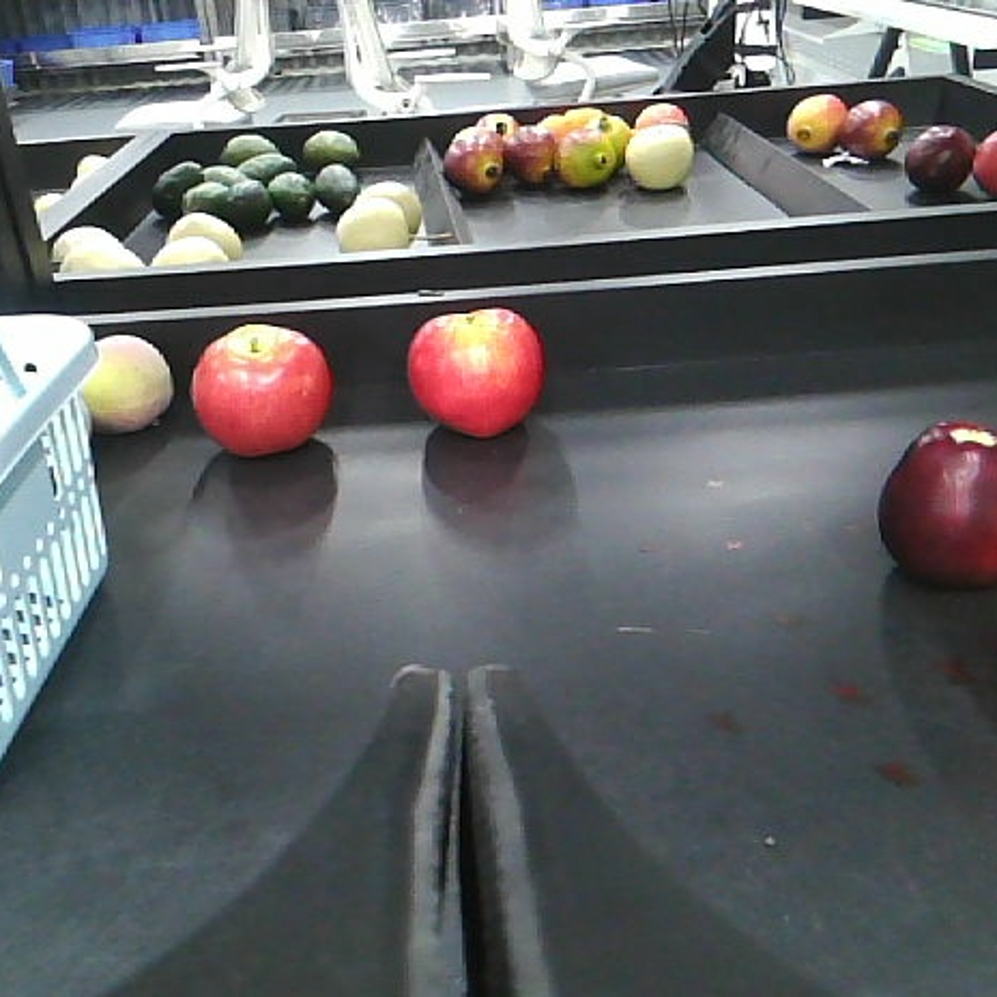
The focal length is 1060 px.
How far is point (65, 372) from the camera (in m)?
0.543
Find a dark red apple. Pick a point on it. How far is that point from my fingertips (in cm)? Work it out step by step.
Where the fingertips would meet: pixel (457, 748), depth ≈ 12.0 cm
Dark red apple: pixel (961, 495), depth ≈ 53.8 cm
Ahead = object depth − fingertip depth = 53.8 − 12.0 = 41.8 cm
Right of the fingertips ≈ 25.4 cm
Down from the fingertips ≈ -2.4 cm
Distance = √(ahead² + right² + down²) = √(41.8² + 25.4² + (-2.4)²) = 49.0 cm
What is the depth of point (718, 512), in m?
0.666
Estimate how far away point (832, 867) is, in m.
0.419
